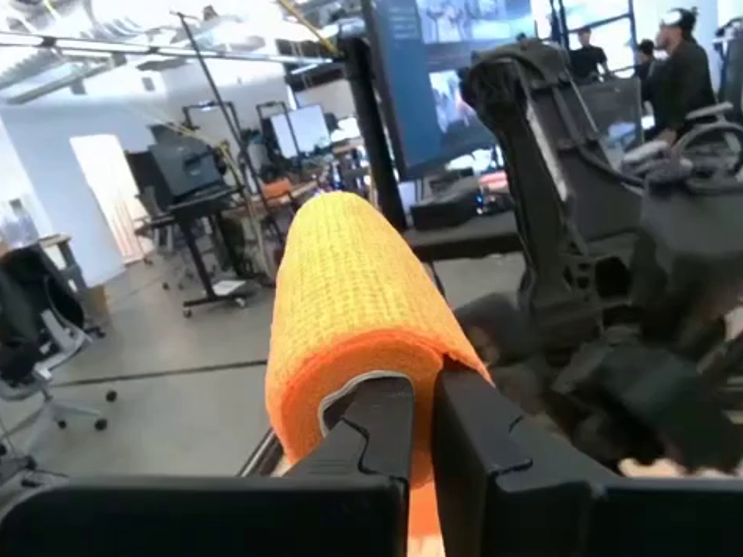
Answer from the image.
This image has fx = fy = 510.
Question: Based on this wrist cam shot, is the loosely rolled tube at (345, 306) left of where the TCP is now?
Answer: yep

